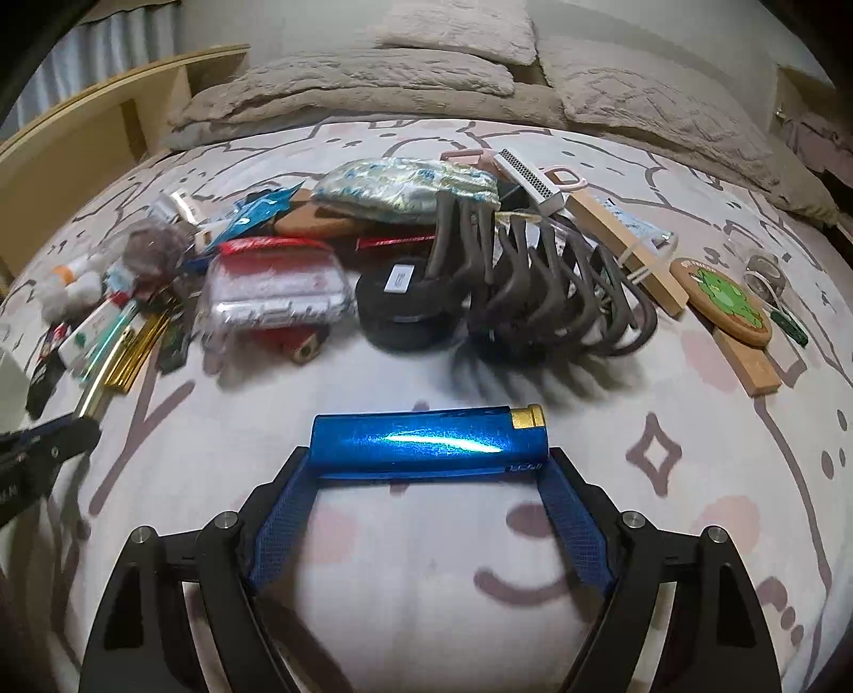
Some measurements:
<question>In the real world, how wide is the shiny blue lighter? Use mm. No need to be exact.</question>
<answer>about 22mm</answer>
<question>Which of the shiny blue lighter and the round cork lid is at the front, depth-wise?</question>
<answer>the shiny blue lighter</answer>
